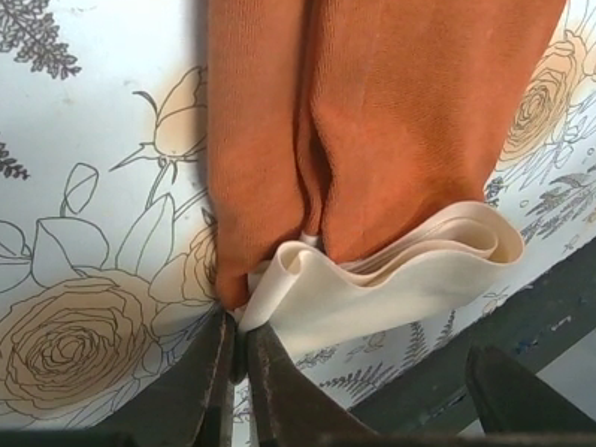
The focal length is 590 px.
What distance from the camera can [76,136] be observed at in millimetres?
96

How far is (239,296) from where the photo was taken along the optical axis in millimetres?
140

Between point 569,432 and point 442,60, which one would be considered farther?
point 569,432

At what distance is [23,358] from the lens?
115mm

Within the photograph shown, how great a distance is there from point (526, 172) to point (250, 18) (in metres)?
0.138

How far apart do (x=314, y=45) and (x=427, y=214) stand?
66mm

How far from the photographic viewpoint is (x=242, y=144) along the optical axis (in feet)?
0.369

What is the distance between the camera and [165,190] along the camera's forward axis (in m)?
0.114

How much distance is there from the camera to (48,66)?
0.286 ft

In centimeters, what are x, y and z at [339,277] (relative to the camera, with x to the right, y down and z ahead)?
(1.0, 1.3, 14.1)

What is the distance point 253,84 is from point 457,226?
8.0cm

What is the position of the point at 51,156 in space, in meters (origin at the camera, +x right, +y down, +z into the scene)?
(-0.041, -0.011, 0.095)

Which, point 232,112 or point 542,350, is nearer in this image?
point 232,112

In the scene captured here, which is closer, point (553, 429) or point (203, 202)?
point (203, 202)

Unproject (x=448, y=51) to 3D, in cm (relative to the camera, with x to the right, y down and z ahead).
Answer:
(3.1, -3.6, 12.7)

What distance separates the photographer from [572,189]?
0.781 ft

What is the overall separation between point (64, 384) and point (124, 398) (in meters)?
0.020

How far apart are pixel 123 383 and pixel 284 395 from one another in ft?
0.211

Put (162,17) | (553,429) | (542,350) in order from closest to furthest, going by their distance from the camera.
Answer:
(162,17), (553,429), (542,350)

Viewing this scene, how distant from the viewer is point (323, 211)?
134 mm

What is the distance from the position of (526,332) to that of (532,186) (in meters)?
0.125

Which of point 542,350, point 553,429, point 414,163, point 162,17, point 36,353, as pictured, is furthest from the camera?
point 542,350

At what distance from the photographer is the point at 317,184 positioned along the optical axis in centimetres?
12.9
